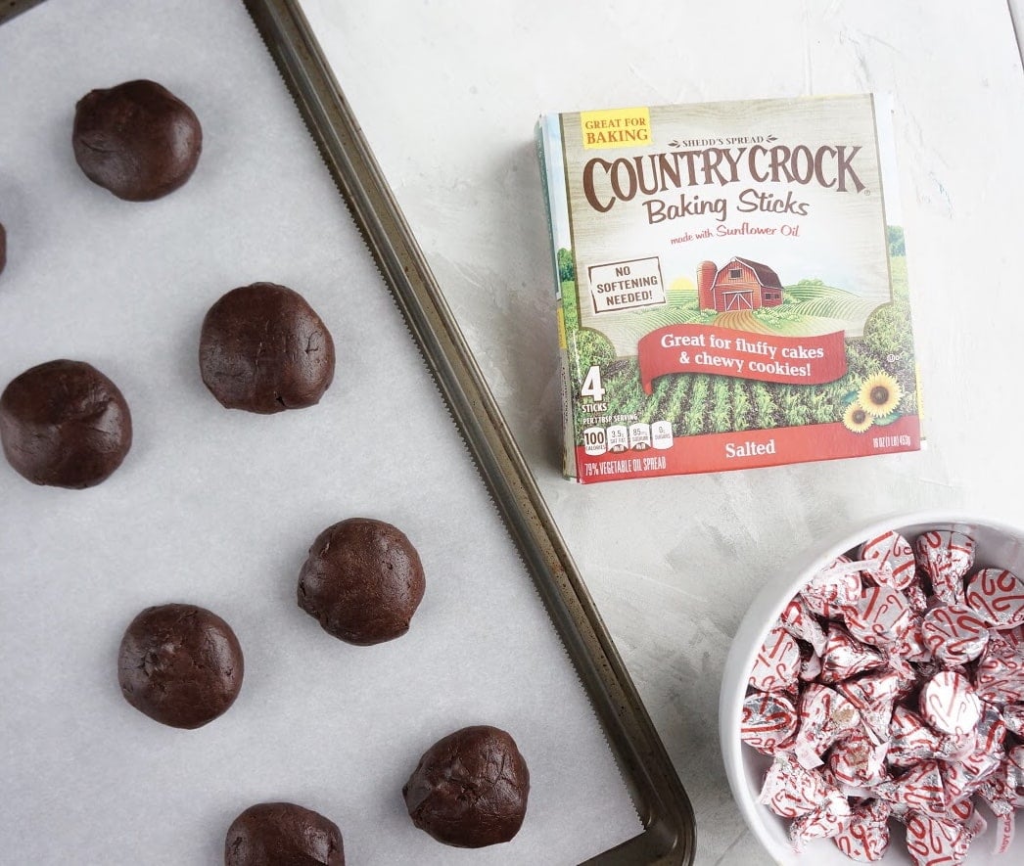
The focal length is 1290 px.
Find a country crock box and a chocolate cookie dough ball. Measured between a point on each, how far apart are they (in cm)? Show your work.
Country crock box: at (727, 285), depth ≈ 45.2 cm
Chocolate cookie dough ball: at (265, 350), depth ≈ 43.4 cm
Difference in the image plane ≈ 16.0 cm
Depth difference = 45.2 − 43.4 = 1.8 cm
Total distance = √(difference in the image plane² + depth difference²) = √(16.0² + 1.8²) = 16.1 cm
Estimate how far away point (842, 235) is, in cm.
45.4
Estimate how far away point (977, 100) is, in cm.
50.1
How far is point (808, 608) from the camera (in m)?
0.443
